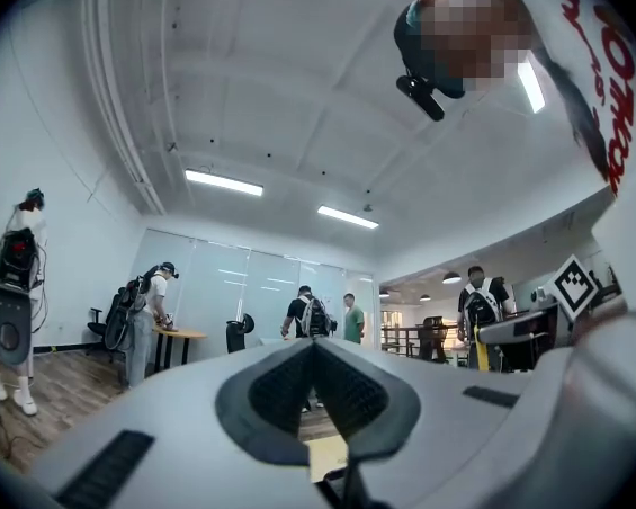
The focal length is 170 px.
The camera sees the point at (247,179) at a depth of 2.9 m.
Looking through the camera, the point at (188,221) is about 2.7 m away.
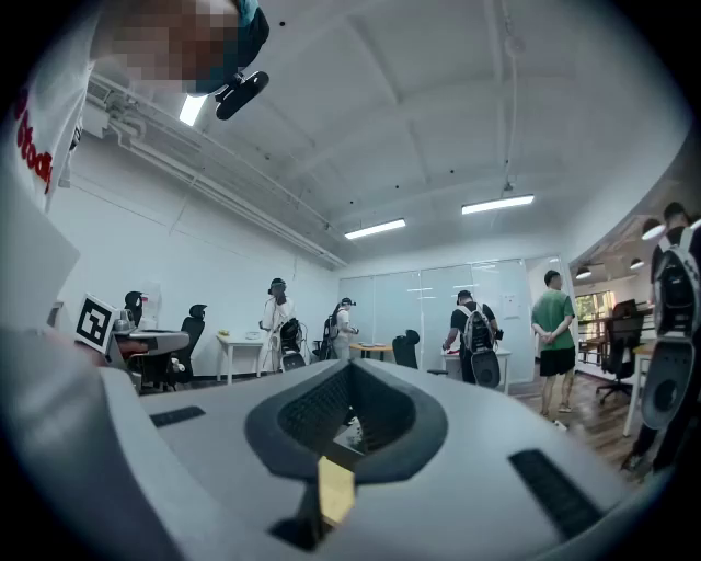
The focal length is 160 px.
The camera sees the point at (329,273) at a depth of 4.4 m.
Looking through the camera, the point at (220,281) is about 2.2 m away.
